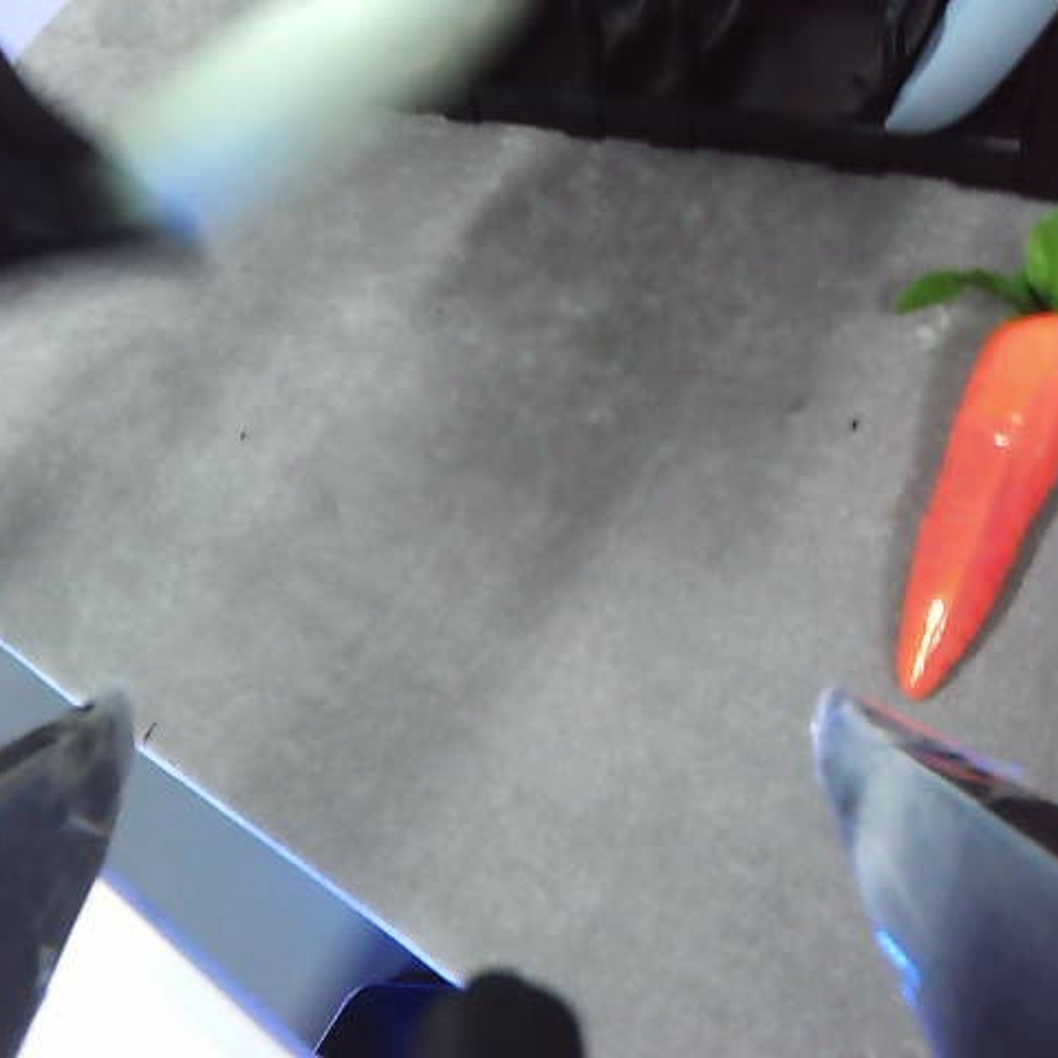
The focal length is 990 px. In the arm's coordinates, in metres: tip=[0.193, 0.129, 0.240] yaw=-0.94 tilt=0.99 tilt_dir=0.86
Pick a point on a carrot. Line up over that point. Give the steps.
Carrot: at (1030, 391)
Where the gripper would land: (710, 992)
Gap right in the picture ≈ 0.135 m
Gap up in the picture ≈ 0.175 m
Picture right, in the arm's axes = (cos(yaw), sin(yaw)) = (cos(-0.94), sin(-0.94)) = (0.590, -0.808)
Picture up, in the arm's axes = (-sin(yaw), cos(yaw)) = (0.808, 0.590)
Move = gap right × picture right + gap up × picture up = 0.135 × (0.590, -0.808) + 0.175 × (0.808, 0.590) = (0.221, -0.006) m
Target = tip + move = (0.193, 0.129) + (0.221, -0.006) = (0.414, 0.123) m
Length of the move = √(0.221² + (-0.006)²) = 0.221 m
Lined up to begin with (within 0.02 m)? 0.221 ≥ 0.02, so no
